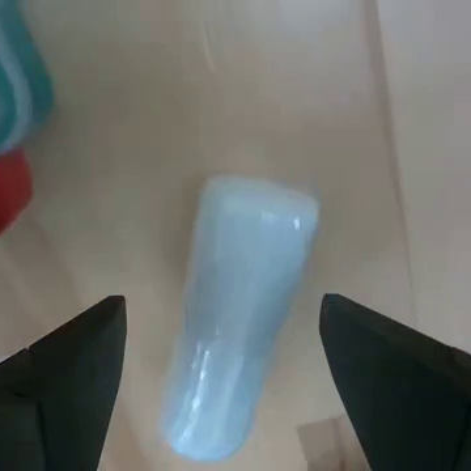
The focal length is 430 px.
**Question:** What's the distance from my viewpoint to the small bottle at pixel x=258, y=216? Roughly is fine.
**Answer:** 0.10 m

